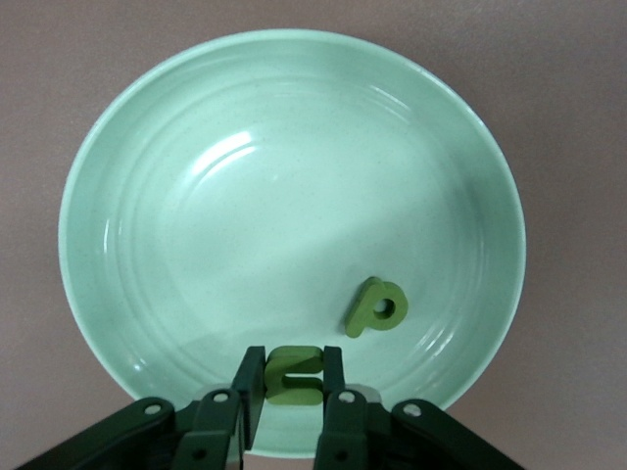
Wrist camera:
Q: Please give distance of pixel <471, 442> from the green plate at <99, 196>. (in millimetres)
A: Just about 163 millimetres.
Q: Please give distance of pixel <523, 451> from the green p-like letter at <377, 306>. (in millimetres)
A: Just about 146 millimetres.
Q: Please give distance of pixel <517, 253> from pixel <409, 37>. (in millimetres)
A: Just about 101 millimetres.
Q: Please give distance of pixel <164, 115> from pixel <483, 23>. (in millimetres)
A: Just about 137 millimetres.
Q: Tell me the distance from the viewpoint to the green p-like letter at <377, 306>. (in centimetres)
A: Around 18.9 centimetres.
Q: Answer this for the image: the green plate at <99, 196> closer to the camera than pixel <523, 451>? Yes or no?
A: Yes
